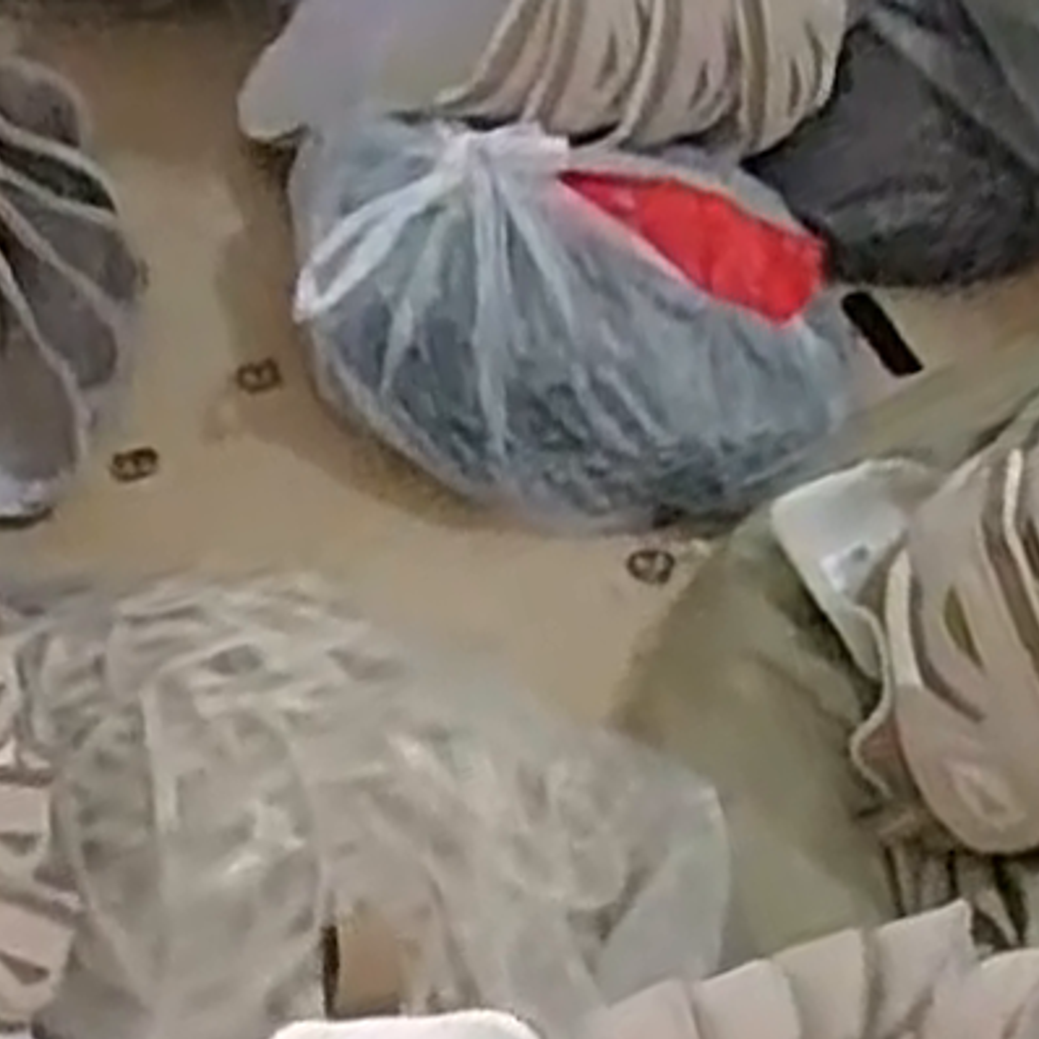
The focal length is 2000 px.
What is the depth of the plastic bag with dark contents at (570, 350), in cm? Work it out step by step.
Endpoints: (294, 325), (849, 325)
Actual size ~ 26.7 cm
Size in pixels = 849 - 294 = 555 px
Distance = focal length * actual size / size in pixels = 2000 * 26.7 / 555 = 96.2 cm
